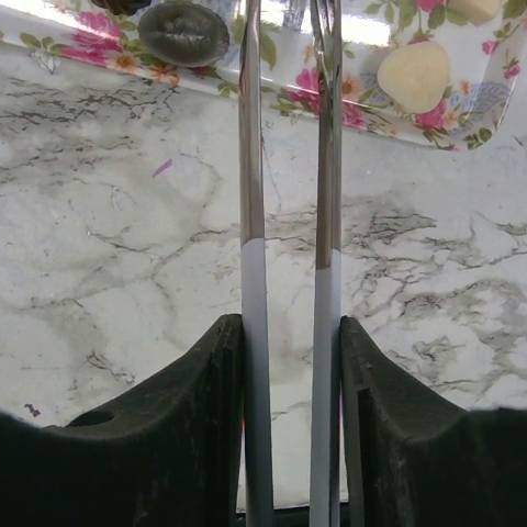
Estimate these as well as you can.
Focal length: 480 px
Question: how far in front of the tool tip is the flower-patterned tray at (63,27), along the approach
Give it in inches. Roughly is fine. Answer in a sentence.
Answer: Measured along the approach axis, the fingertips are short of the flower-patterned tray at (63,27) by 5 in.

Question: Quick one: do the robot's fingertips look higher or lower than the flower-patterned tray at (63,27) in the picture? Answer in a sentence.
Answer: The robot's fingertips are lower in the picture.

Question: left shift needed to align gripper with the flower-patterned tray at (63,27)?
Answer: Yes.

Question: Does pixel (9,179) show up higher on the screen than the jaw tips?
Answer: Yes.

